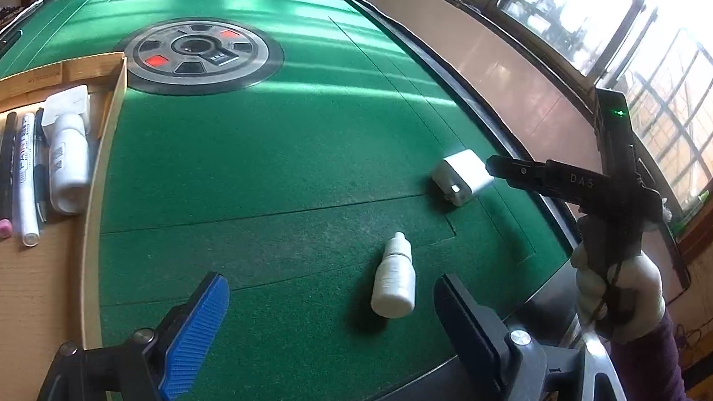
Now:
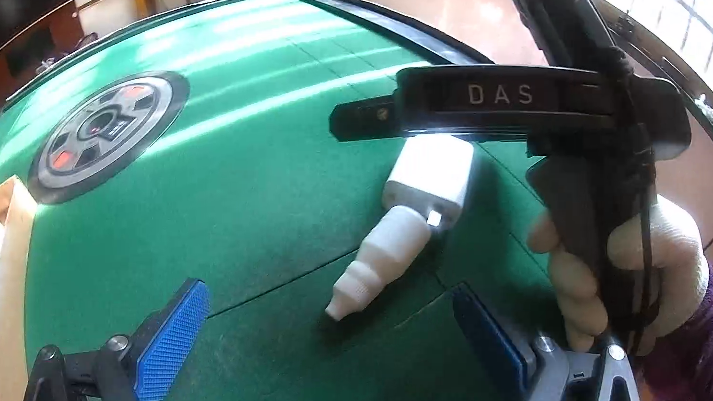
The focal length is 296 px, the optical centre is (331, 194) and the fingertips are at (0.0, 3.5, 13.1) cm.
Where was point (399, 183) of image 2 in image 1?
[446, 164]
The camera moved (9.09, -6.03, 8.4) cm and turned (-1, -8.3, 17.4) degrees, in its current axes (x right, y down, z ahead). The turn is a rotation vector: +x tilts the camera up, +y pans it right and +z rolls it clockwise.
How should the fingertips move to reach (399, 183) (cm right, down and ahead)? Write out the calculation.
In image 1: (446, 164)
Lens distortion: too large to triangulate
Depth: about 16.1 cm
Right of the camera = (x - centre x) * depth / focal length = (399 - 331) * 16.1 / 296 = 3.7 cm
Down from the camera = (y - centre y) * depth / focal length = (183 - 194) * 16.1 / 296 = -0.6 cm
Offset = (right, down, depth) - fingertips = (3.7, -0.6, 16.1) - (0.0, 3.5, 13.1) = (3.7, -4.1, 3.0) cm
Between the fingers? no
